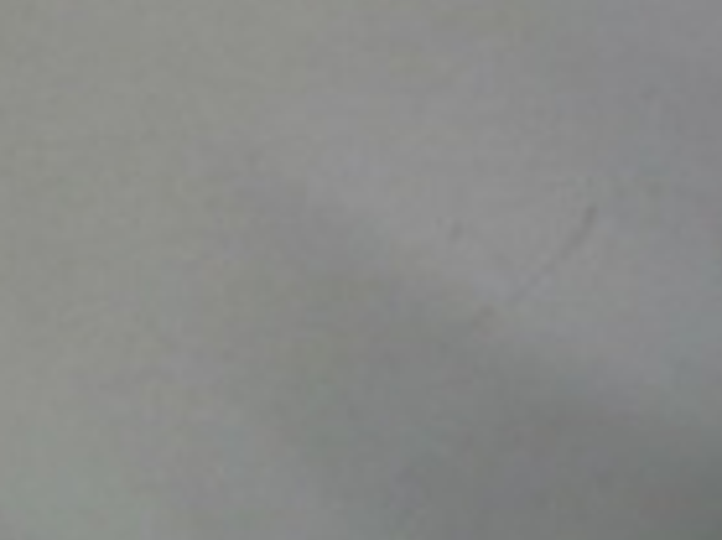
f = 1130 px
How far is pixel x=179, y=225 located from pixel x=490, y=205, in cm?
4.4 cm

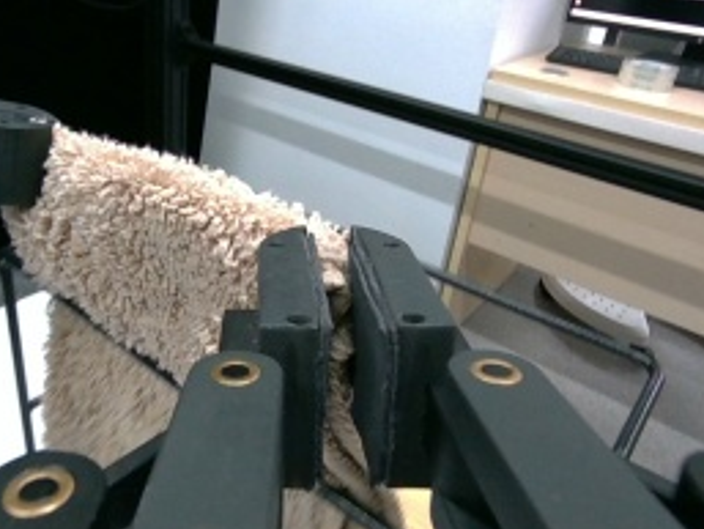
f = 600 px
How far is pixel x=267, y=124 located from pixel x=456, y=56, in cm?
61.4 cm

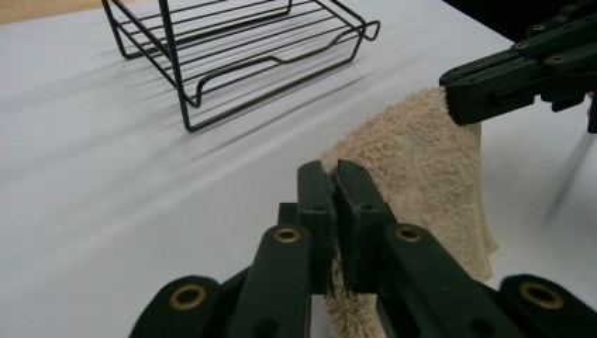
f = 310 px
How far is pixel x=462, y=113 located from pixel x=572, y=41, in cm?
7.4 cm

